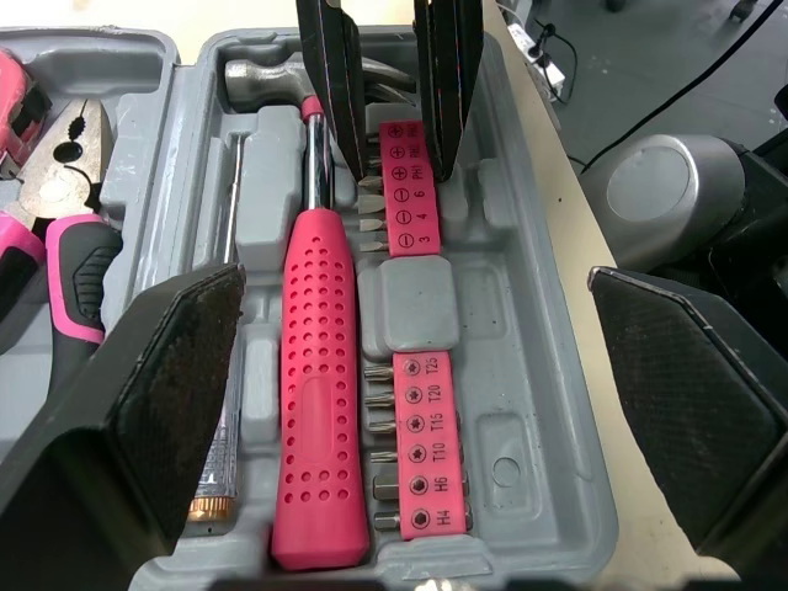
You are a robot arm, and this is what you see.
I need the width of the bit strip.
approx. 1.7 centimeters

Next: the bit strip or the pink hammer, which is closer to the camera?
the pink hammer

